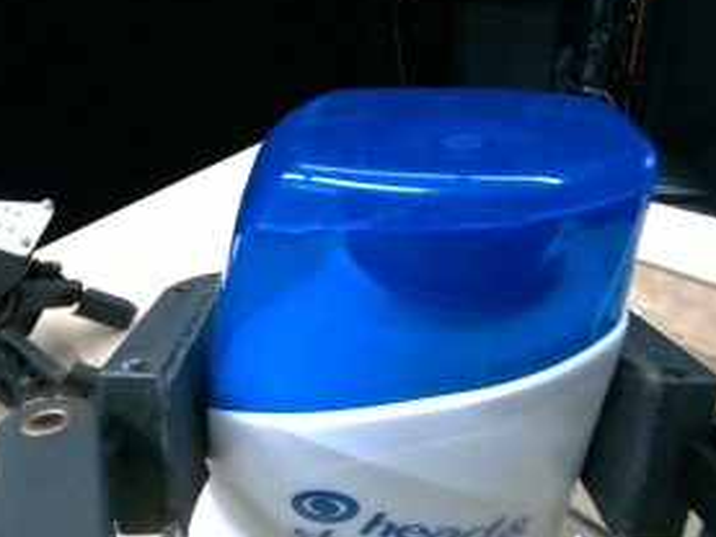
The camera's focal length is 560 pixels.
the blue cap at (x=430, y=238) depth: 59 mm
the surface at (x=588, y=463) vs the surface at (x=386, y=228) farther: the surface at (x=588, y=463)
the surface at (x=668, y=148) camera depth: 1597 mm
extra camera distance the surface at (x=438, y=81) compared to the surface at (x=63, y=194): 569 mm
depth at the surface at (x=133, y=424): 68 mm
spatial distance the surface at (x=63, y=194) to the blue cap at (x=430, y=238): 991 mm
